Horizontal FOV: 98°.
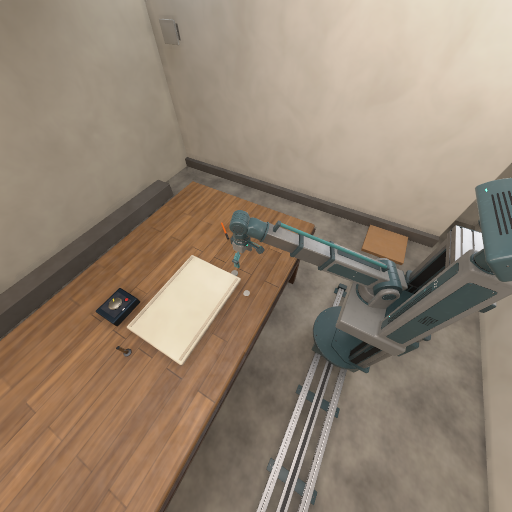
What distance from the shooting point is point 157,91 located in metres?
2.469

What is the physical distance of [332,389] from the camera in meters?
1.558

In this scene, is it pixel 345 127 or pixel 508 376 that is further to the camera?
pixel 345 127

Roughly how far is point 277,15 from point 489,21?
132.7cm

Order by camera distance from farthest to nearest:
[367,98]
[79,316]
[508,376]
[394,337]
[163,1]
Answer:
[163,1] > [367,98] > [508,376] > [79,316] > [394,337]

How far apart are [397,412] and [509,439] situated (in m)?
0.548

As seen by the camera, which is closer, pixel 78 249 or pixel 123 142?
pixel 78 249

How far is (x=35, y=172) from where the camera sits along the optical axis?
1.826 m

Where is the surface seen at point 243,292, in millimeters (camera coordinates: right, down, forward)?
(-70, 205, 1227)

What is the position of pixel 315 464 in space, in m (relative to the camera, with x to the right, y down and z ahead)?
(0.353, 1.236, 1.298)

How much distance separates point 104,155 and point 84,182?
1.122 ft

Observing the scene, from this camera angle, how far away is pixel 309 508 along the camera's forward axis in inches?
48.06

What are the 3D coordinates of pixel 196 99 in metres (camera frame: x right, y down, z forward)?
(-0.678, -1.784, 2.495)

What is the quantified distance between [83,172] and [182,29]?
164.3 cm

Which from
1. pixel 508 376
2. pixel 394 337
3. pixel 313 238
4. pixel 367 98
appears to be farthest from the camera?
pixel 367 98

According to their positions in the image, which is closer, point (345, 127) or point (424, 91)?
point (424, 91)

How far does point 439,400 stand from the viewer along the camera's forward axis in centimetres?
151.1

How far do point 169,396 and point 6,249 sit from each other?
6.803 ft

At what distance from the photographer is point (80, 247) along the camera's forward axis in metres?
2.143

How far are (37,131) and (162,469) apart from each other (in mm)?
2445

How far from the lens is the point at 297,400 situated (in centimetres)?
149.7

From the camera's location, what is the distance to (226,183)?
3034mm

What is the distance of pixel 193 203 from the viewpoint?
5.541 feet
